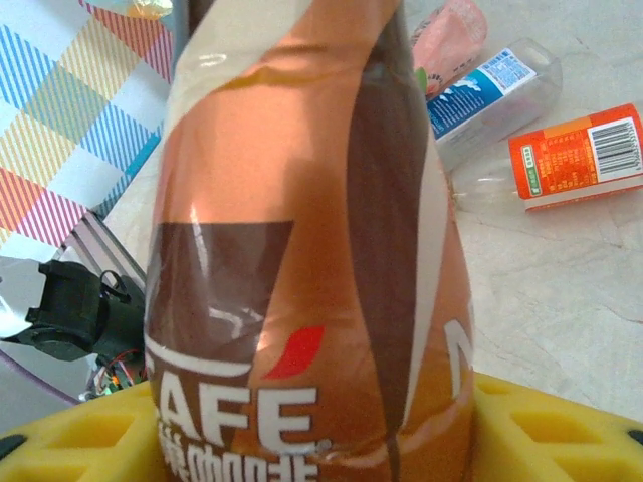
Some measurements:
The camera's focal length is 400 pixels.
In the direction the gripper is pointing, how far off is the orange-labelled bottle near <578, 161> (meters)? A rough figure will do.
0.19
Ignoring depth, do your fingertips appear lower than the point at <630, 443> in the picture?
No
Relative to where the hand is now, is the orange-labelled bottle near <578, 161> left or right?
right
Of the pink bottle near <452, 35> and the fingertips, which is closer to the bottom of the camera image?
The fingertips
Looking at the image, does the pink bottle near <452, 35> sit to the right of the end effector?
Yes
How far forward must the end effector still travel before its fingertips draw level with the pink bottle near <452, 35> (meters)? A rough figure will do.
0.34
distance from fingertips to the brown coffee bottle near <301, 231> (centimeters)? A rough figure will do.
5
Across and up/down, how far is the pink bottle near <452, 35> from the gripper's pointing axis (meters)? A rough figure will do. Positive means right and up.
(0.12, 0.08)
